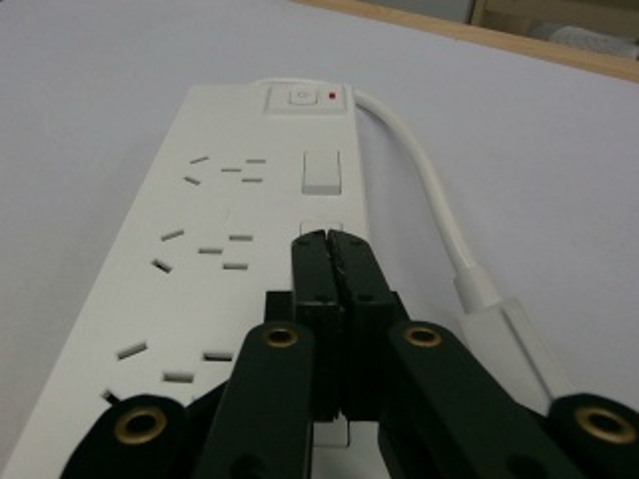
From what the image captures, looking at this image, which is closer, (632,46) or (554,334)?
(554,334)

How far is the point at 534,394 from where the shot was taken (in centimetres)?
9.1

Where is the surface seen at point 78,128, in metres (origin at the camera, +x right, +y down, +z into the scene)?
(-0.137, -0.063, 0.237)

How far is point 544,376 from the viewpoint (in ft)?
0.313

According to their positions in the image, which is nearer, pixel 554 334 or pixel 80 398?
pixel 80 398

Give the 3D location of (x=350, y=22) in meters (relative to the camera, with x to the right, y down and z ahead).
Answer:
(0.025, -0.177, 0.355)

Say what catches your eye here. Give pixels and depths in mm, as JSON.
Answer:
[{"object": "larger rocker switch", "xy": [320, 172], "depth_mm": 166}]

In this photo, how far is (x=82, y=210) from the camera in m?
0.187

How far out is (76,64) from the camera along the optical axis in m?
0.300

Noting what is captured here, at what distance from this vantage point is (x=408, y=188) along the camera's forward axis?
201mm

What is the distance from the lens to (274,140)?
18.3 centimetres

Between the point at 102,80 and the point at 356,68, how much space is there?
0.170 m

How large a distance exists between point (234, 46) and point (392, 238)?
0.729 feet

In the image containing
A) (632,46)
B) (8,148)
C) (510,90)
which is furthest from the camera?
(632,46)

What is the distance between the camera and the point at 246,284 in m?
0.128

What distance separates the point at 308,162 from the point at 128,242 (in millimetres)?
73

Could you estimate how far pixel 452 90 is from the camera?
272mm
